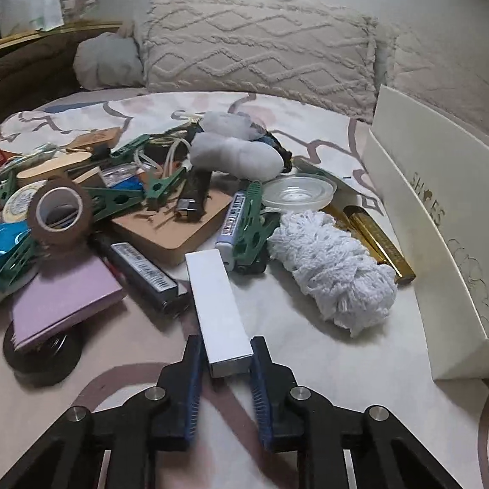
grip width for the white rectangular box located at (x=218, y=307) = 0.019 meters
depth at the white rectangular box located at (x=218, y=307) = 0.121 meters
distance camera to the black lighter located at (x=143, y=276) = 0.135 meters
